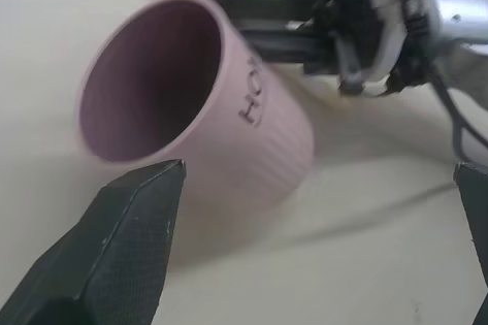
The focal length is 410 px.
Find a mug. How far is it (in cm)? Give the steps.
Position in the image: (257, 144)
Edge pixels: (115, 32), (258, 205)
Size in pixels = √((258 − 115)² + (205 − 32)²) = 224 px
Actual size ≈ 10.8 cm
Depth = focal length × actual size ÷ size in pixels = 410 × 10.8 ÷ 224 = 19.8 cm
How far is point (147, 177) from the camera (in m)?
0.081
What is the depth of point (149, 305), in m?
0.076
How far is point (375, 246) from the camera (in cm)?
26.4
